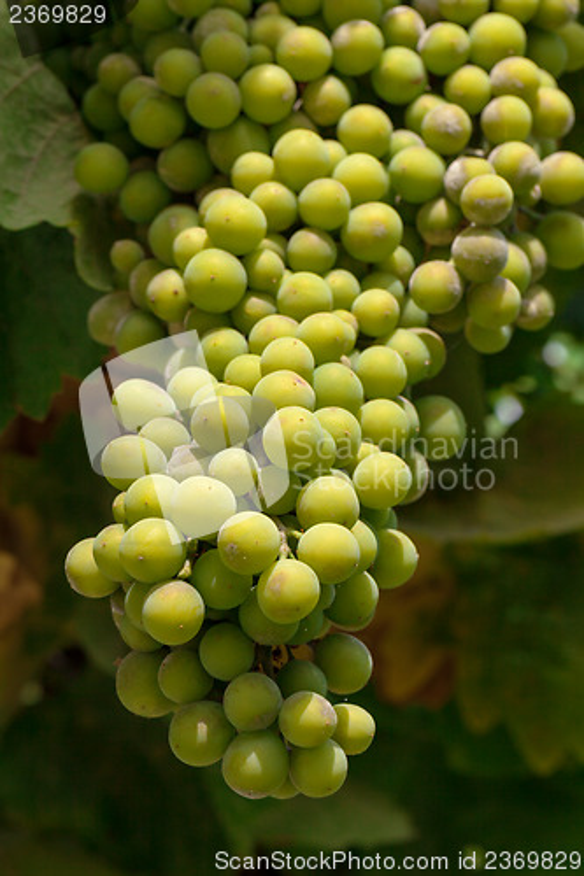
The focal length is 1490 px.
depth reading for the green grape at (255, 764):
306 millimetres
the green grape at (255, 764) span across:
14 millimetres
